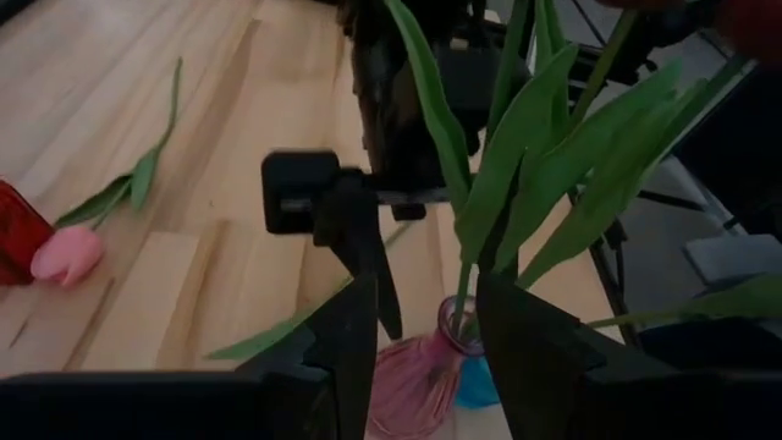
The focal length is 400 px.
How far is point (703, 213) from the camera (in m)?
2.079
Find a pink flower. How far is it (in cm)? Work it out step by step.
Pixel: (69, 254)
Edges: (49, 239), (85, 275)
Apparent size = sqrt((85 - 49)^2 + (275 - 239)^2) = 51 px
Actual size ≈ 3.7 cm
Depth = focal length * actual size / apparent size = 400 * 3.7 / 51 = 29.0 cm
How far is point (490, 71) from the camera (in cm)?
19.7
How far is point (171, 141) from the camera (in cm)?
42.2
